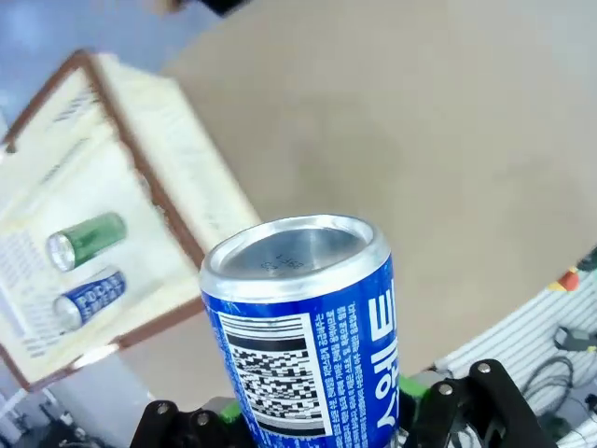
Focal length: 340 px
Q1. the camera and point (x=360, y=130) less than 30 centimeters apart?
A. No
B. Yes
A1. A

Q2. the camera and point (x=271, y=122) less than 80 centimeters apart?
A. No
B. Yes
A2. B

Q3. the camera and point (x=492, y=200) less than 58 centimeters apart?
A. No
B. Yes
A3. B

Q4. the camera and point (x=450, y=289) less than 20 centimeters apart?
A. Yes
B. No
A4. B

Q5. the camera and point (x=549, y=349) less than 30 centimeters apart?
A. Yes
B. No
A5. B

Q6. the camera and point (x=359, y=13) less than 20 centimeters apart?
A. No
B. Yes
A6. A

